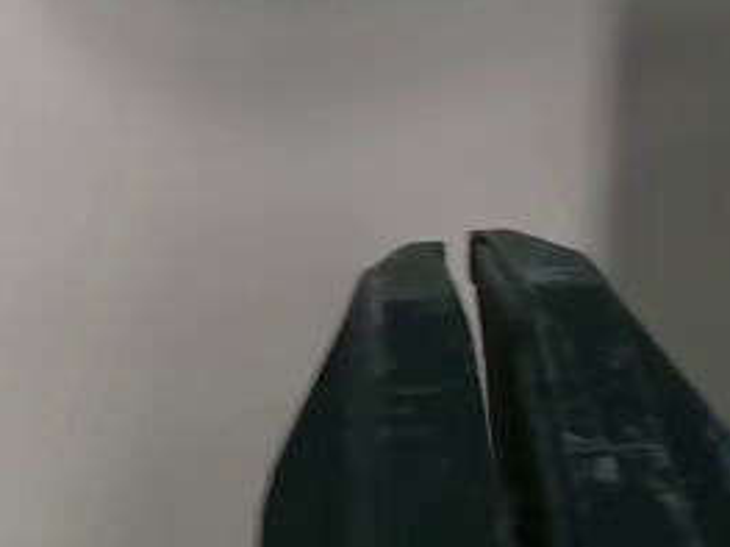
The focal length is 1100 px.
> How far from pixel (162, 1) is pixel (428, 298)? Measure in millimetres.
168 millimetres.
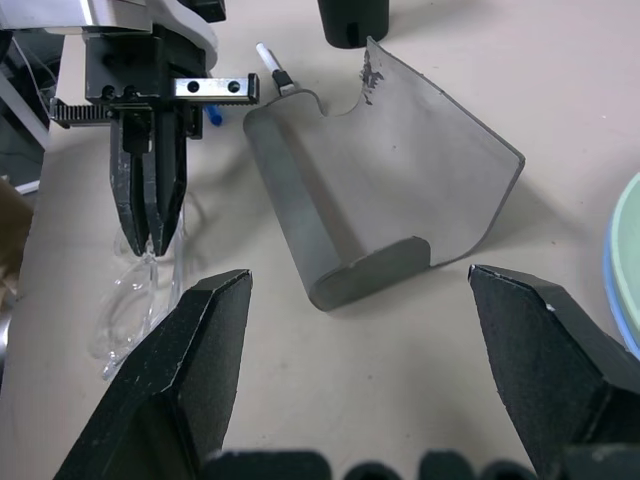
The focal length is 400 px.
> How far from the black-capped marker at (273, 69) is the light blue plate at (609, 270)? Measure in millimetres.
261 millimetres.
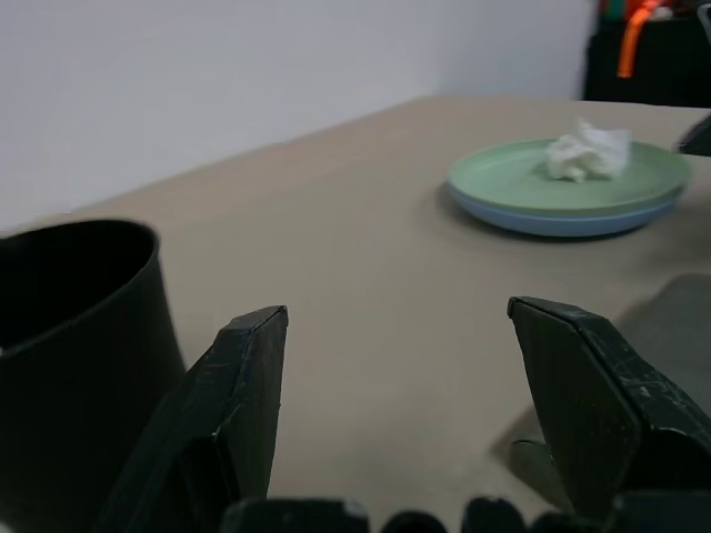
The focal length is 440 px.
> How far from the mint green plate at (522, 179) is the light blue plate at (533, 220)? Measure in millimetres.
114 millimetres.
